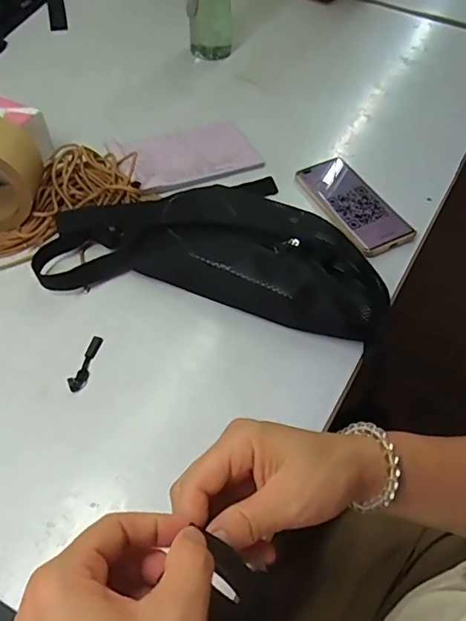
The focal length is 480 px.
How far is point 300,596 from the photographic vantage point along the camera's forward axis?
1.426 ft

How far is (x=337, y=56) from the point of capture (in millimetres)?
1079

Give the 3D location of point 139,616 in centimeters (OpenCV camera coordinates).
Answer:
(-3.6, 11.8, 18.4)

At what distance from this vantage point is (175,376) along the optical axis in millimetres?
470

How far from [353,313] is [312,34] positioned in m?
0.834

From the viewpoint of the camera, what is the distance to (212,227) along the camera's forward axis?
1.597ft

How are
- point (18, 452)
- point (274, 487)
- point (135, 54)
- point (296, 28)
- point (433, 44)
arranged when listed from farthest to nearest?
point (296, 28), point (433, 44), point (135, 54), point (18, 452), point (274, 487)

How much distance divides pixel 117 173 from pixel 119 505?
15.07 inches

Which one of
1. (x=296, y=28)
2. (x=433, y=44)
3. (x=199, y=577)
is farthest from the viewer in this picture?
(x=296, y=28)

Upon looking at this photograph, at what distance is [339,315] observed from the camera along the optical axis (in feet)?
1.570

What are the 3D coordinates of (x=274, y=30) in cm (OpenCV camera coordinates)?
(9.1, -61.6, 105.2)

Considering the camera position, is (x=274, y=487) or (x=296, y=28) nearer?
(x=274, y=487)

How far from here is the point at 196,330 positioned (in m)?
0.495

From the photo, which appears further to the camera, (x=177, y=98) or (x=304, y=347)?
(x=177, y=98)

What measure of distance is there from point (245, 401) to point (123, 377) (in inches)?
4.75

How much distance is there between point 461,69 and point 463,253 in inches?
38.41

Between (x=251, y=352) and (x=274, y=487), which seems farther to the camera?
(x=251, y=352)

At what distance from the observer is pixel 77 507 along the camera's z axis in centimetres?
38.9

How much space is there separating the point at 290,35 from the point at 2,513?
1.067 meters

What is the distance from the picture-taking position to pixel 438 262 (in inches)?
70.21

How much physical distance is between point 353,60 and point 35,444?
1.062 metres

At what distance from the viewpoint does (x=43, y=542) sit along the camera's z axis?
0.374 metres

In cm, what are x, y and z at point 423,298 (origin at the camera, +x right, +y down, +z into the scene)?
(73.8, -4.7, 185.4)
